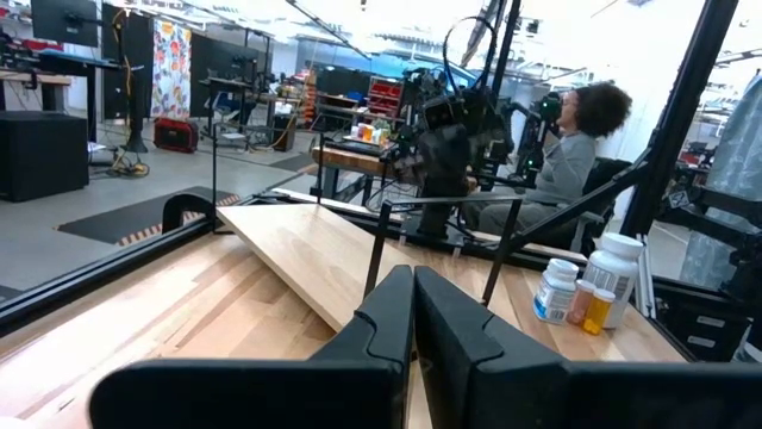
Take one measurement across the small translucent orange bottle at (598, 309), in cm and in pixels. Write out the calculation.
True span ≈ 6.6 cm
Endpoints: (588, 333), (606, 291)
Span in the image = sqrt((606 - 588)^2 + (333 - 291)^2) = 46 px
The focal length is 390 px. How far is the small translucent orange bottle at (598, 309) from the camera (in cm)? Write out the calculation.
Depth = focal length * true span / span in the image = 390 * 6.6 / 46 = 56.0 cm
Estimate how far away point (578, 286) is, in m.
0.549
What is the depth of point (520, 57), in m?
4.594
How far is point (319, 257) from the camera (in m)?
0.510
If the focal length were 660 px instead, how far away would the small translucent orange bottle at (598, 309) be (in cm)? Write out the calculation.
Depth = focal length * true span / span in the image = 660 * 6.6 / 46 = 94.7 cm
